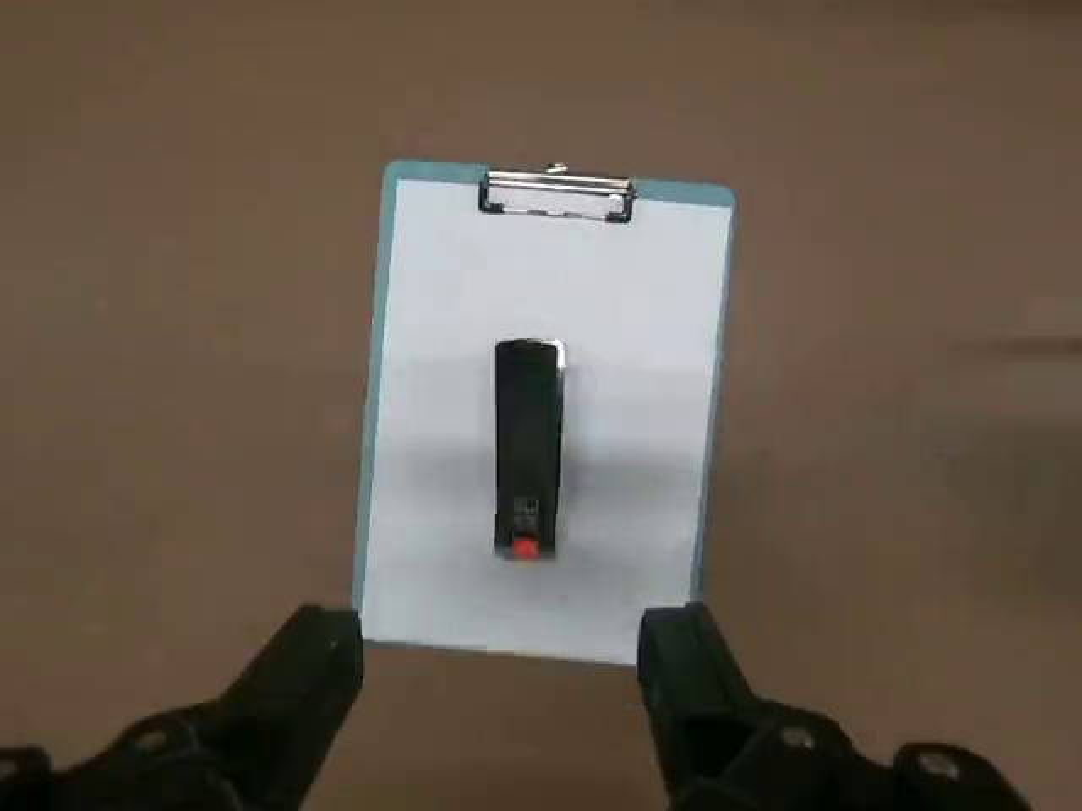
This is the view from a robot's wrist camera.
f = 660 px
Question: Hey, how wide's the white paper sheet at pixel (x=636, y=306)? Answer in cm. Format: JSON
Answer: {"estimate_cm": 20.9}

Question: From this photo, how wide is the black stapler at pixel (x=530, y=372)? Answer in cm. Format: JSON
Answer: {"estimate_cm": 3.3}

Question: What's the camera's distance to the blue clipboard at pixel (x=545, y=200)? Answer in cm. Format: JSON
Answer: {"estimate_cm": 40.7}

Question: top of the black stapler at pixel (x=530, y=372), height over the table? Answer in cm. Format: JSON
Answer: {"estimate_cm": 9.4}

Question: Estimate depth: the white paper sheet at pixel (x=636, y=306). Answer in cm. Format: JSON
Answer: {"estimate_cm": 40.9}

